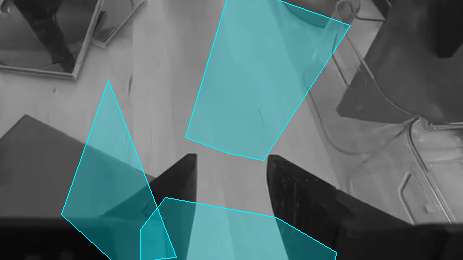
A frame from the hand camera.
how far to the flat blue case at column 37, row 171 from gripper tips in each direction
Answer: 0.178 metres left, then 0.075 metres down, then 0.128 metres forward
